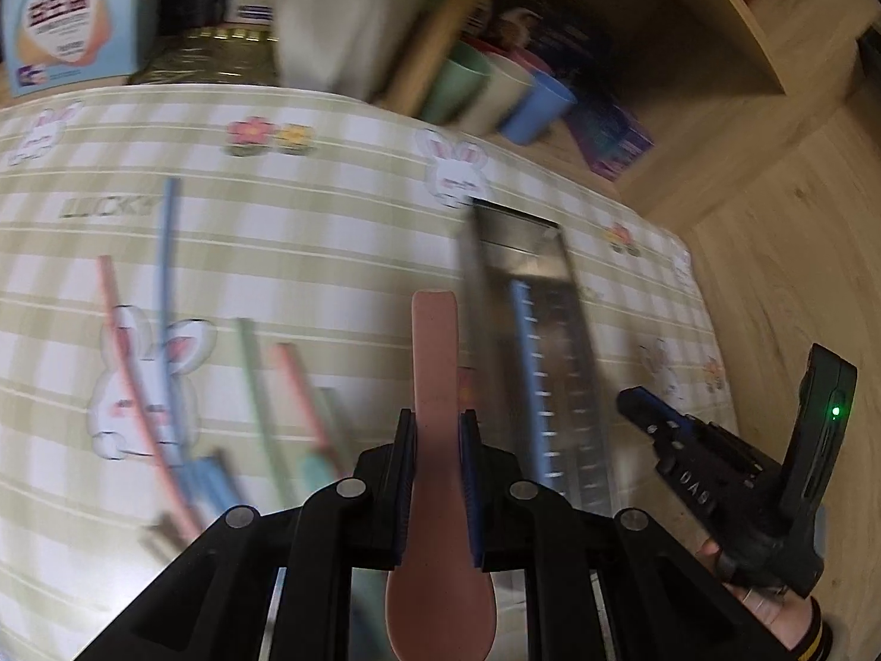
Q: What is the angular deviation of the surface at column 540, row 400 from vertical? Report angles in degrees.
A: 86 deg
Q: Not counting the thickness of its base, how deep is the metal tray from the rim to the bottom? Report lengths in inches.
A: 1.5 inches
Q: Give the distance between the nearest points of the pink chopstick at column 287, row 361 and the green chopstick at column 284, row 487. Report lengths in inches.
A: 0.3 inches
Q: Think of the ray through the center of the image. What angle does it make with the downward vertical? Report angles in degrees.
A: 35 deg
